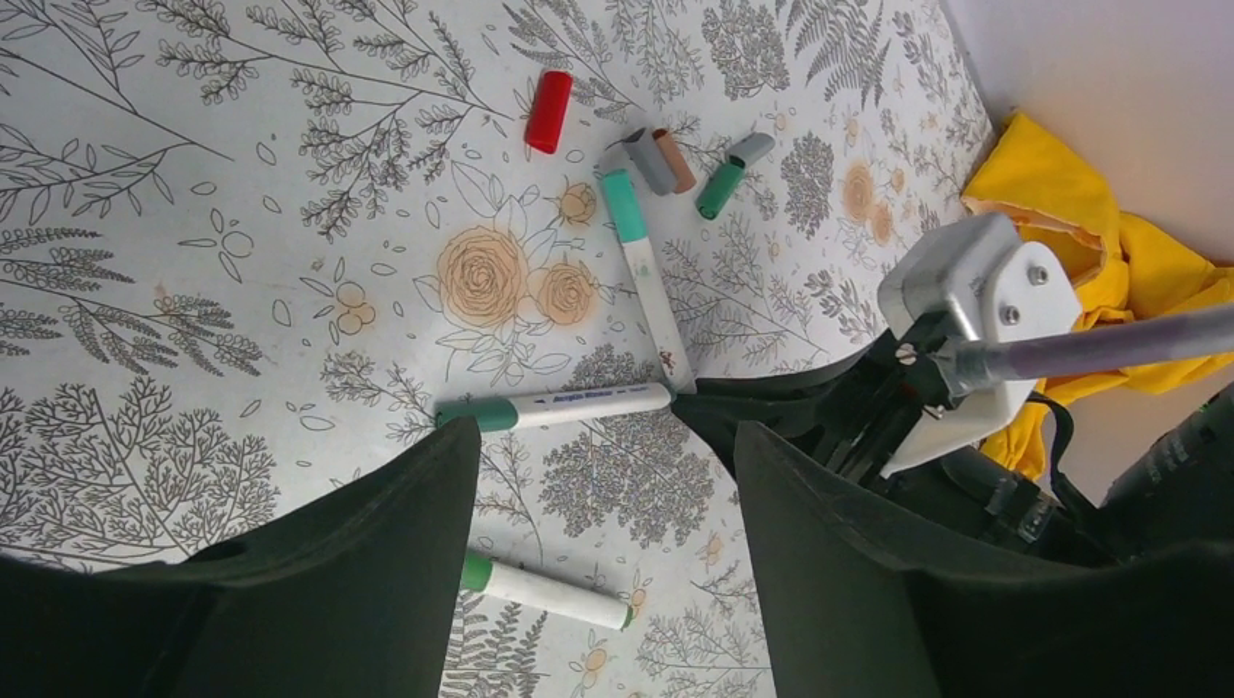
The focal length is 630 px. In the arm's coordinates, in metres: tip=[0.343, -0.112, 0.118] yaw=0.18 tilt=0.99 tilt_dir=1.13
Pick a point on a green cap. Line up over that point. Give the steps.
Green cap: pixel (726, 178)
Where the gripper would land: (413, 377)
Gap right in the picture: about 0.163 m
Gap up in the picture: about 0.088 m
Picture right, in the arm's axes = (cos(yaw), sin(yaw)) = (cos(0.18), sin(0.18)) = (0.984, 0.179)
Picture up, in the arm's axes = (-sin(yaw), cos(yaw)) = (-0.179, 0.984)
Move = gap right * picture right + gap up * picture up = 0.163 * (0.984, 0.179) + 0.088 * (-0.179, 0.984) = (0.145, 0.116) m
Target = tip + move = (0.343, -0.112) + (0.145, 0.116) = (0.488, 0.004) m
Distance to move = sqrt(0.145^2 + 0.116^2) = 0.186 m
Lined up to begin with (within 0.02 m)? 0.186 >= 0.02, so no
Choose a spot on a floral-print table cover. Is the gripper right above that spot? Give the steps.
Floral-print table cover: pixel (306, 261)
Where the gripper would land: (413, 377)
Gap right in the picture: about -0.035 m
Gap up in the picture: about 0.042 m
Picture right, in the arm's axes = (cos(yaw), sin(yaw)) = (cos(0.18), sin(0.18)) = (0.984, 0.179)
Picture up, in the arm's axes = (-sin(yaw), cos(yaw)) = (-0.179, 0.984)
Move = gap right * picture right + gap up * picture up = -0.035 * (0.984, 0.179) + 0.042 * (-0.179, 0.984) = (-0.042, 0.035) m
Target = tip + move = (0.343, -0.112) + (-0.042, 0.035) = (0.301, -0.077) m
Distance to move = sqrt((-0.042)^2 + 0.035^2) = 0.055 m
Lined up (within 0.02 m)? 0.055 >= 0.02, so no
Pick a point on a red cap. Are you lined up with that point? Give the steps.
Red cap: pixel (542, 137)
Where the gripper would land: (413, 377)
Gap right in the picture: about 0.051 m
Gap up in the picture: about 0.092 m
Picture right, in the arm's axes = (cos(yaw), sin(yaw)) = (cos(0.18), sin(0.18)) = (0.984, 0.179)
Picture up, in the arm's axes = (-sin(yaw), cos(yaw)) = (-0.179, 0.984)
Move = gap right * picture right + gap up * picture up = 0.051 * (0.984, 0.179) + 0.092 * (-0.179, 0.984) = (0.034, 0.100) m
Target = tip + move = (0.343, -0.112) + (0.034, 0.100) = (0.377, -0.012) m
Distance to move = sqrt(0.034^2 + 0.100^2) = 0.106 m
Lined up (within 0.02 m)? 0.106 >= 0.02, so no
